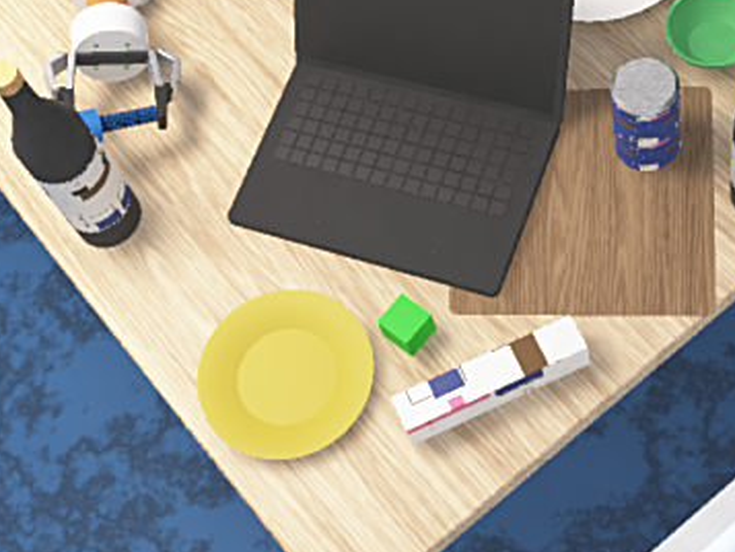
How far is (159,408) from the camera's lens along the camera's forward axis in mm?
2369

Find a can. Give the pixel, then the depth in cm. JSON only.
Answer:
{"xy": [645, 114], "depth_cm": 145.8}

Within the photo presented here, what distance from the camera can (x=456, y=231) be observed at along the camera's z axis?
5.128 ft

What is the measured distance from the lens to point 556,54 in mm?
1542

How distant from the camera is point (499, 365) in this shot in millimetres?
1460

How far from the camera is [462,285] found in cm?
153.8

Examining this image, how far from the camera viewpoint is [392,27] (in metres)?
1.605

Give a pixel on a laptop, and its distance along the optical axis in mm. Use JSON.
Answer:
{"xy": [412, 99], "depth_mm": 1637}

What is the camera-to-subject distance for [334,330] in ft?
5.067

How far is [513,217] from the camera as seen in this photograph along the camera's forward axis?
61.34 inches
